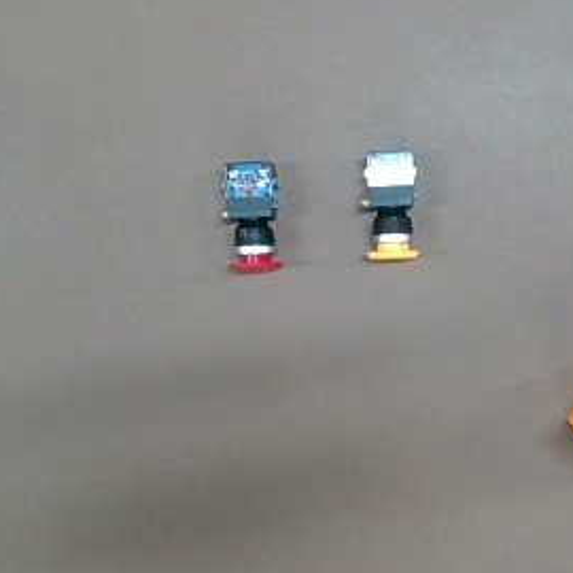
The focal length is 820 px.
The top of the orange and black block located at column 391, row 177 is 2.8cm above the table.
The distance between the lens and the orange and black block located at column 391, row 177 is 58.4cm.
